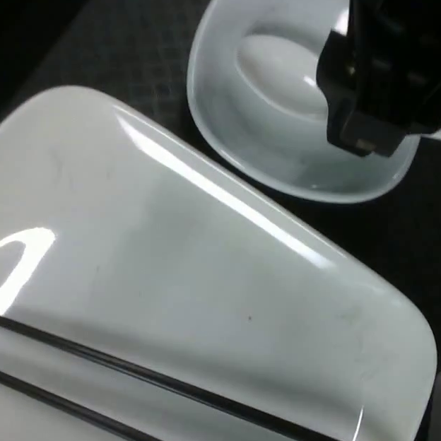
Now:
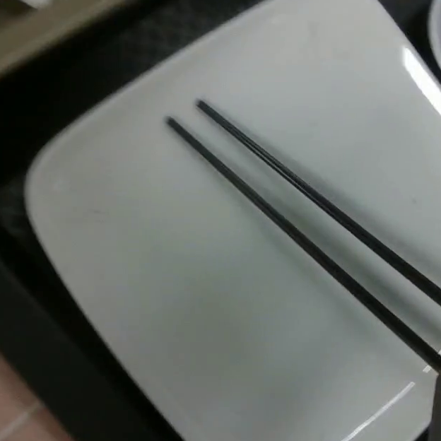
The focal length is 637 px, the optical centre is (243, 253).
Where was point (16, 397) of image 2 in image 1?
out of view
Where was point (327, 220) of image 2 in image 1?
[151, 381]
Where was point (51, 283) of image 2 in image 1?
out of view
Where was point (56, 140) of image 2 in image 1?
out of view
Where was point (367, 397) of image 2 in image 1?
out of view
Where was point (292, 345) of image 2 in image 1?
out of view
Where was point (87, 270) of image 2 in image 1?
out of view
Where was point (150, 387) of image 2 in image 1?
out of view
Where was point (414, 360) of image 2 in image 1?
out of view
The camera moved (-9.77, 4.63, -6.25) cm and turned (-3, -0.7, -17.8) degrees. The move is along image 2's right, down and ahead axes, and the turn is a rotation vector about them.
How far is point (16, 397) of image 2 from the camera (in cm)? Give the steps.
In image 1: out of view, so can't triangulate
Depth by eye ≈ 29.0 cm
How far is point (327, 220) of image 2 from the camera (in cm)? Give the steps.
In image 1: (151, 381)
Lens distortion: small
With the camera's turn undone = (151, 381) rotated by (3, 0.7, 17.8) degrees = (130, 314)
Parallax in x = 130 - 327 = -197 px
Pixels from centre = 130 - 243 = -113 px
Depth = (focal length * move right - pixels from centre * move ahead) / parallax = (637 * (-9.77) - (-113) * (-6.25)) / (-197) = (-6223.49 - 706.25) / (-197) = -6929.74 / (-197) = 35.2 cm
